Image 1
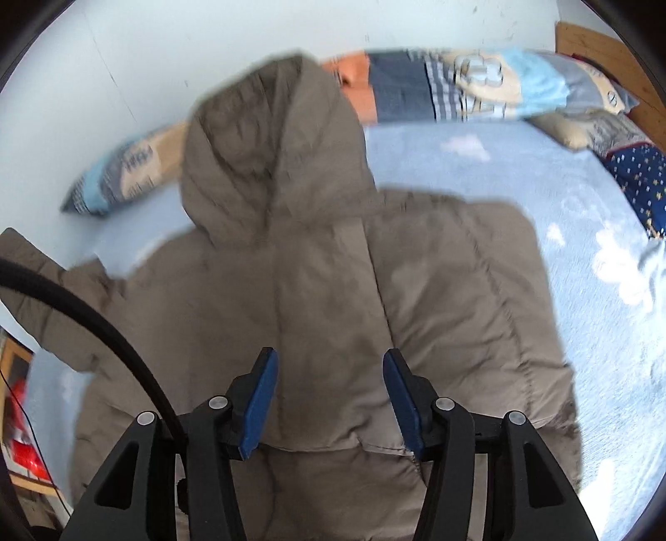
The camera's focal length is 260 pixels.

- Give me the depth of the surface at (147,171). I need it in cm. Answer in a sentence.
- Relative to the camera, the surface at (147,171) sits at a depth of 52.3 centimetres.
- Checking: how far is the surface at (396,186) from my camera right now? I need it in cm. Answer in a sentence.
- The image puts the surface at (396,186) at a depth of 31.9 centimetres.
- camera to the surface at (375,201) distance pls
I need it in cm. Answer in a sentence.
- The surface at (375,201) is at a depth of 24.3 centimetres.
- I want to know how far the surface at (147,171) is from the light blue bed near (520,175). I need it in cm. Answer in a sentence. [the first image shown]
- The direct distance between the surface at (147,171) and the light blue bed near (520,175) works out to 84.2 centimetres.
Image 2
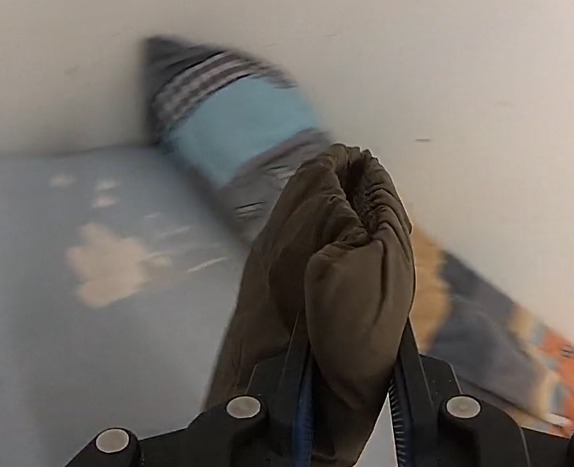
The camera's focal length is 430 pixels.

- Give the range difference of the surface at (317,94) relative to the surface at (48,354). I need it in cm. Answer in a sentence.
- The depth offset of the surface at (317,94) relative to the surface at (48,354) is 72.7 centimetres.
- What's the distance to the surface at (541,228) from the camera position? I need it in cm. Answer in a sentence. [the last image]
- The distance between the lens and the surface at (541,228) is 92.0 centimetres.
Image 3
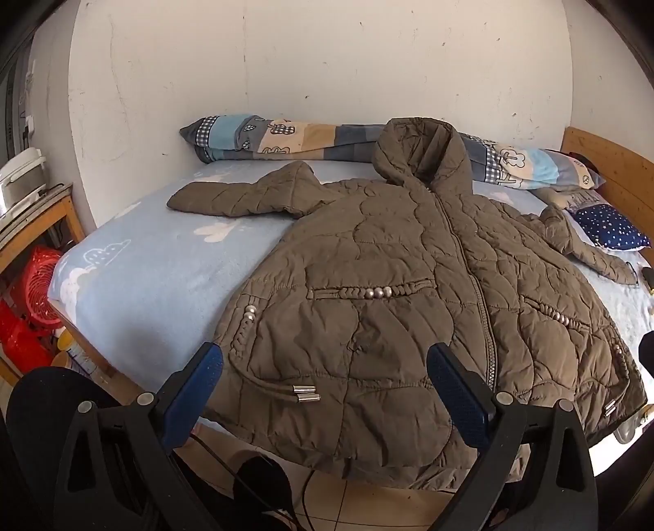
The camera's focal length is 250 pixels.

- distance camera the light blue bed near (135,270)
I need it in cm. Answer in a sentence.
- Relative to the camera, the light blue bed near (135,270) sits at a depth of 33.9 centimetres.
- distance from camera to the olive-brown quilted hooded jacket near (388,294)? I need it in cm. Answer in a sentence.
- The olive-brown quilted hooded jacket near (388,294) sits 24.4 centimetres from the camera.
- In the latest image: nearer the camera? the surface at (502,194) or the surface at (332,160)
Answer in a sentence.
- Comparing the surface at (502,194) with the surface at (332,160), the nearer to the camera is the surface at (502,194).
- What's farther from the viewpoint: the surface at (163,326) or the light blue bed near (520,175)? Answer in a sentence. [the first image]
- When the surface at (163,326) and the light blue bed near (520,175) are compared by camera distance, the farther is the light blue bed near (520,175).
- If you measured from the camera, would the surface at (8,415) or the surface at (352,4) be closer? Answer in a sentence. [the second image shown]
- Of the surface at (8,415) and the surface at (352,4), nearest the camera position is the surface at (8,415).
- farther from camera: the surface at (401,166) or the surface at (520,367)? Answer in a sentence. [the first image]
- When the surface at (401,166) and the surface at (520,367) are compared by camera distance, the farther is the surface at (401,166).
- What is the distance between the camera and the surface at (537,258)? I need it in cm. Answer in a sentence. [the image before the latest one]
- The camera depth at the surface at (537,258) is 93.8 centimetres.
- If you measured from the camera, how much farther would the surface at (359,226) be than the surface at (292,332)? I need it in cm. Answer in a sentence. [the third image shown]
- The range offset of the surface at (359,226) beyond the surface at (292,332) is 14.4 centimetres.
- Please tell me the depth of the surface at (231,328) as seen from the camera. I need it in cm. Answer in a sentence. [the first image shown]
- The estimated depth of the surface at (231,328) from the camera is 20.2 centimetres.
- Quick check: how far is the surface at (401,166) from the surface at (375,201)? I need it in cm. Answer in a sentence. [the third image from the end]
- Going straight from the surface at (401,166) to the surface at (375,201) covers 15.3 centimetres.
